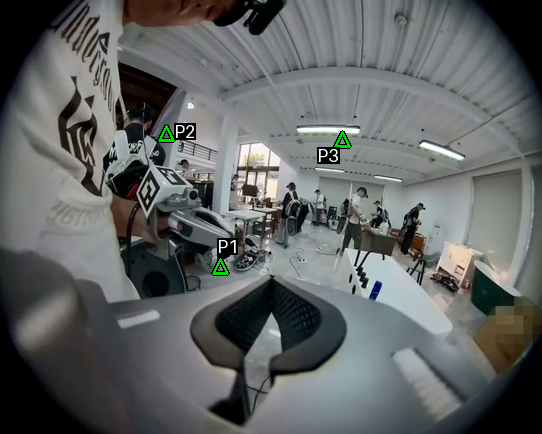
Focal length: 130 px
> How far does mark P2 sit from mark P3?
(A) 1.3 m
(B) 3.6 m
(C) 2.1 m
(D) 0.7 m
B
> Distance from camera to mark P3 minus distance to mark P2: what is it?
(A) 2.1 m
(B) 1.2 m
B
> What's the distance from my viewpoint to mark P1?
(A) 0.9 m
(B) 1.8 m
B
